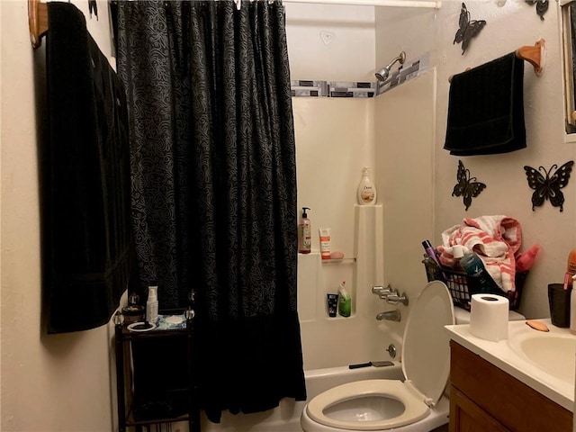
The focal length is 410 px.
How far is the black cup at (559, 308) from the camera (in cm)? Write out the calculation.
Endpoints: (559, 283), (559, 327)
Actual span ≈ 12.3 cm
Apparent span = 327 - 283 = 44 px
Depth = focal length * actual span / apparent span = 410 * 12.3 / 44 = 114.6 cm
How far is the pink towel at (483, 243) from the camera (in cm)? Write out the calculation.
Endpoints: (437, 247), (521, 246)
Actual span ≈ 29.0 cm
Apparent span = sqrt((521 - 437)^2 + (247 - 246)^2) = 84 px
Depth = focal length * actual span / apparent span = 410 * 29.0 / 84 = 141.5 cm
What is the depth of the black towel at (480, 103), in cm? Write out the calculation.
Endpoints: (493, 59), (492, 154)
Actual span ≈ 33.3 cm
Apparent span = sqrt((493 - 492)^2 + (154 - 59)^2) = 95 px
Depth = focal length * actual span / apparent span = 410 * 33.3 / 95 = 143.7 cm
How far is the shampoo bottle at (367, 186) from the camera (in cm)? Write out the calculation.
Endpoints: (366, 166), (366, 205)
Actual span ≈ 23.4 cm
Apparent span = 205 - 166 = 39 px
Depth = focal length * actual span / apparent span = 410 * 23.4 / 39 = 246.0 cm
